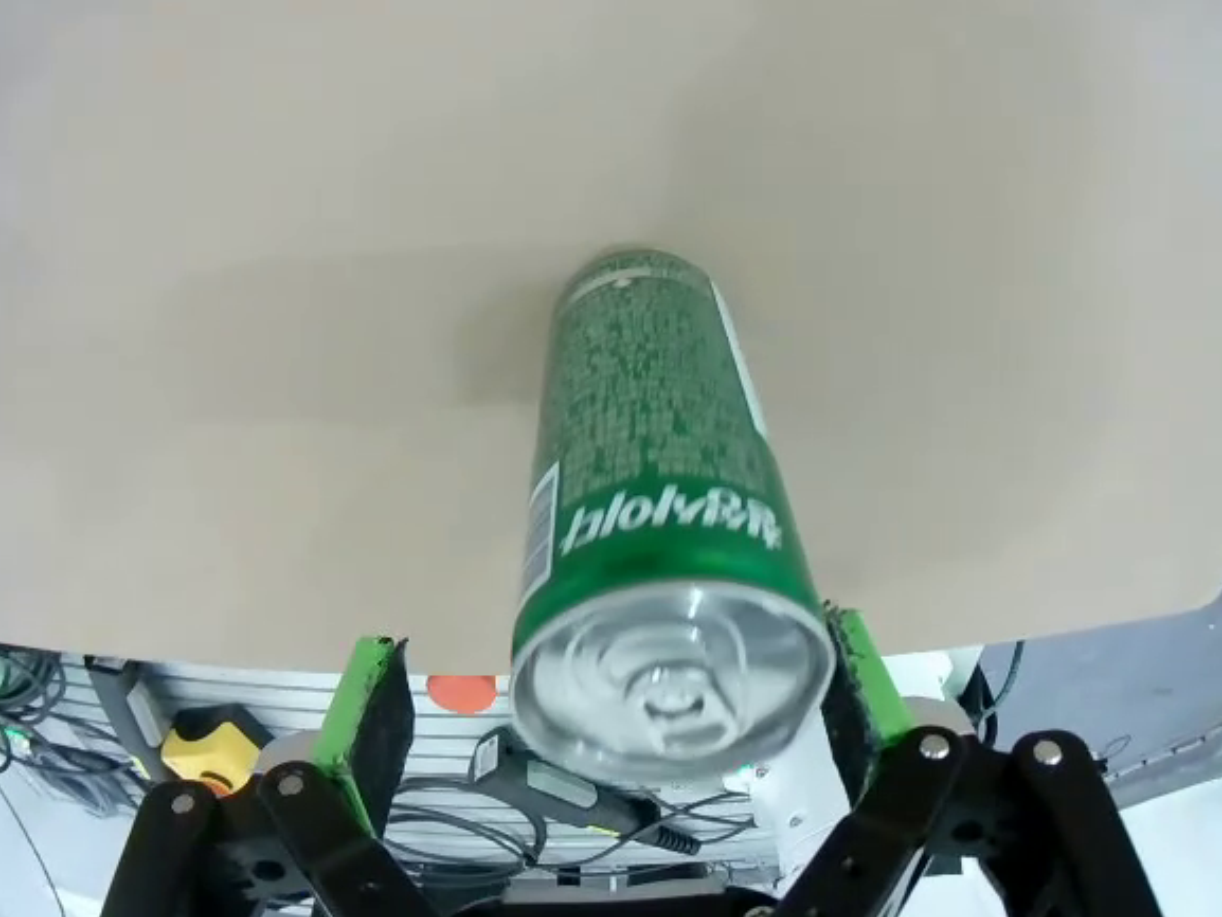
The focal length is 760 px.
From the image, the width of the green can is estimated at 47 mm.
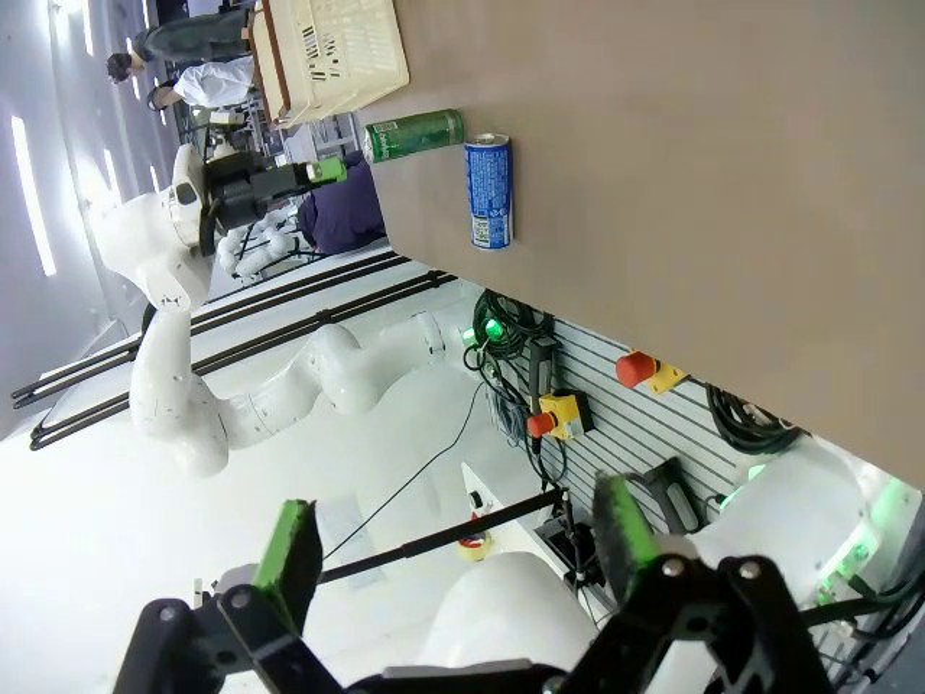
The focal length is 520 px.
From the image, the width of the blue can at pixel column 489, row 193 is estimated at 51 mm.
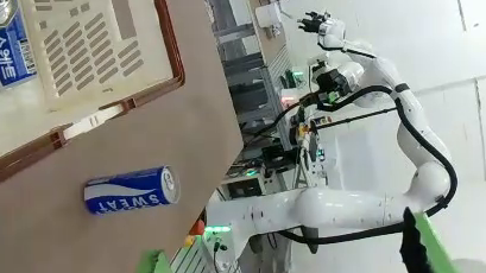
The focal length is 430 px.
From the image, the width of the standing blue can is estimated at 47 mm.
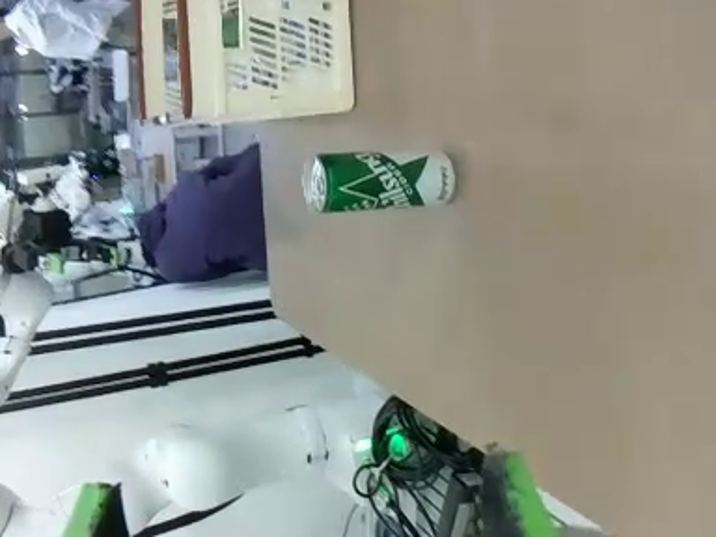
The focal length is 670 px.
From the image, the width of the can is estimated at 49 mm.
